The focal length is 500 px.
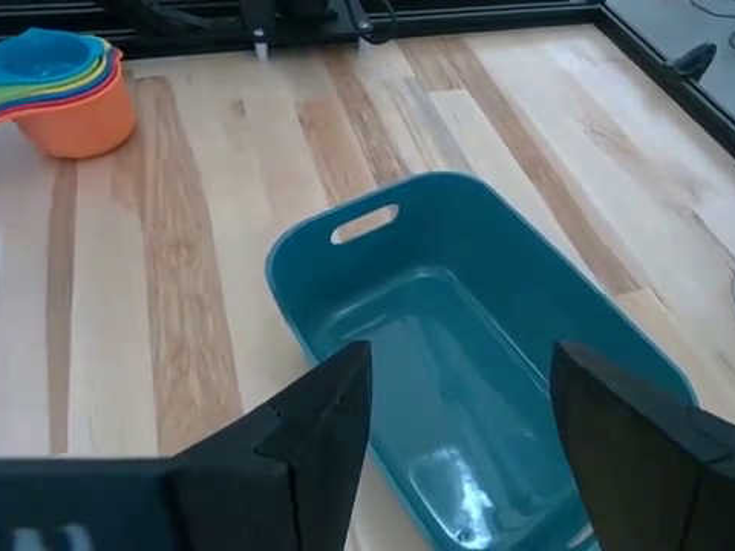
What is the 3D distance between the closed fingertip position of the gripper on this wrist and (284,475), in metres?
0.06

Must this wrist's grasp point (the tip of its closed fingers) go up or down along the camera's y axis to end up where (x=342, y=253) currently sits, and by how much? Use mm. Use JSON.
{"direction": "up", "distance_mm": 33}

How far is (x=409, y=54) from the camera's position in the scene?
54.4cm

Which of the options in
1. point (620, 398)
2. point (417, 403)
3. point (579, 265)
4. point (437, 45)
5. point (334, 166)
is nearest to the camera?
point (620, 398)

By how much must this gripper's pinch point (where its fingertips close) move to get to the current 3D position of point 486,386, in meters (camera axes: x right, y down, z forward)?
(0.053, 0.050, 0.197)

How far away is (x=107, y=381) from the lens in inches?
12.03

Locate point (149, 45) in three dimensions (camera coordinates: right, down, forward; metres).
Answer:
(-0.209, -0.223, 0.503)

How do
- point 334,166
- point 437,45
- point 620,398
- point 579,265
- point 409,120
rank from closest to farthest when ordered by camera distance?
point 620,398
point 579,265
point 334,166
point 409,120
point 437,45

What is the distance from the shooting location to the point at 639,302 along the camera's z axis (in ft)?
1.16

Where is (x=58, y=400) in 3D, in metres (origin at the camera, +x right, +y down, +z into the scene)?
(-0.174, 0.071, 0.298)

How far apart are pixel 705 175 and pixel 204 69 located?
0.50m

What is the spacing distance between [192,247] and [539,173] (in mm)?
296

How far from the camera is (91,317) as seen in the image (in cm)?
33.2

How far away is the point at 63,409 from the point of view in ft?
0.97

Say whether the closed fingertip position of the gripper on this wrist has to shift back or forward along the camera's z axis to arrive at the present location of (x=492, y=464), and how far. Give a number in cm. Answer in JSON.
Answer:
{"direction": "forward", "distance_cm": 16.9}

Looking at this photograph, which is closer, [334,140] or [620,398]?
[620,398]

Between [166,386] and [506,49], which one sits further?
[506,49]

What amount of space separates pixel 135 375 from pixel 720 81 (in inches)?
111.49

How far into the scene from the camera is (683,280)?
1.208ft

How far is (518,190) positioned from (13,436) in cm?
38.4

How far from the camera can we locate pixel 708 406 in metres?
0.30

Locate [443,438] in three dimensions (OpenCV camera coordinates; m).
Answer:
(0.045, 0.095, 0.286)

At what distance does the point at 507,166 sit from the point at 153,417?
33.8 cm

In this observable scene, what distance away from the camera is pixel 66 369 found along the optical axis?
31.0 centimetres

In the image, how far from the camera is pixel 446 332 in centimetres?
32.6

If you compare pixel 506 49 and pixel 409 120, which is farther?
pixel 506 49

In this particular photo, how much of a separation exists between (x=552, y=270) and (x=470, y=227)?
0.06 metres
